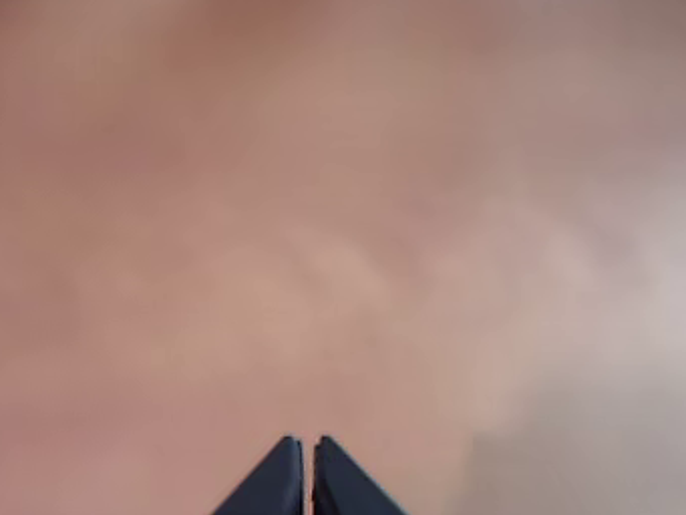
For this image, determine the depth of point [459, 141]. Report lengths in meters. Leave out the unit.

0.305

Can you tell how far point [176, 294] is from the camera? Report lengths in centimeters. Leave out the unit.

28.3

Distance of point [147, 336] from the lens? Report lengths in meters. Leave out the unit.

0.277

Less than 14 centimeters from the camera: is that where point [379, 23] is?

No.

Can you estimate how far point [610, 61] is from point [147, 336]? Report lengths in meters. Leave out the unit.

0.181

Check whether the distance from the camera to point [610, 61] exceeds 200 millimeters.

Yes.

